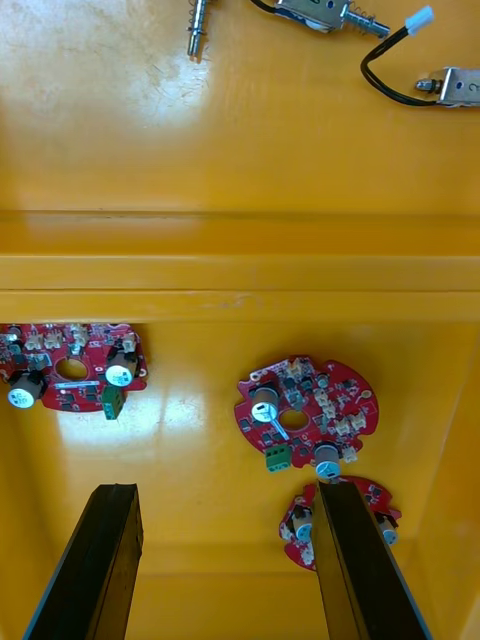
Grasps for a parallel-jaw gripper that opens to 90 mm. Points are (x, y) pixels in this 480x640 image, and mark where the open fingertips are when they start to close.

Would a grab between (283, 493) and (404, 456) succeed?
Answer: No

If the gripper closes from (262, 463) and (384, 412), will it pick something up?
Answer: Yes

